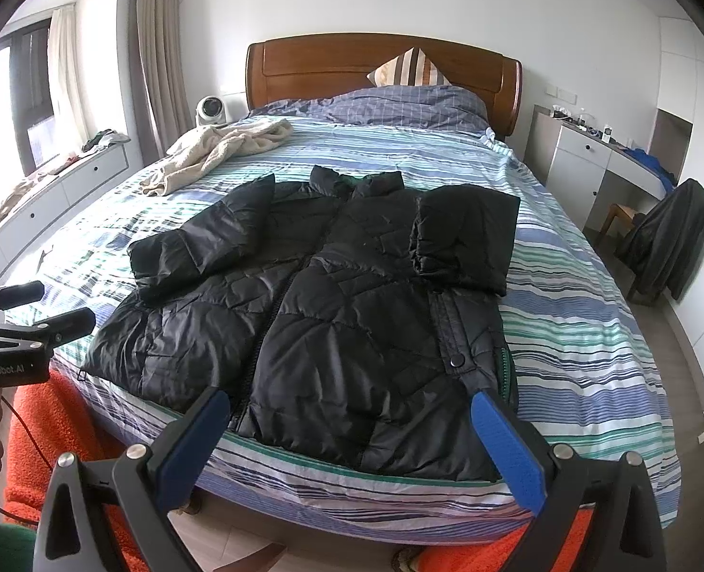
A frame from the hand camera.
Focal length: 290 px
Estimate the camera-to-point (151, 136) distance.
169.6 cm
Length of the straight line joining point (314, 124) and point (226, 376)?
135.9 cm
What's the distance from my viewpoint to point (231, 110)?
191.9 cm
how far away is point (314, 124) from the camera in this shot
128.0 cm
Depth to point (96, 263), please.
45.5 cm
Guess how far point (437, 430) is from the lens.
21.3 cm
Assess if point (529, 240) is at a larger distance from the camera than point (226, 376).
yes
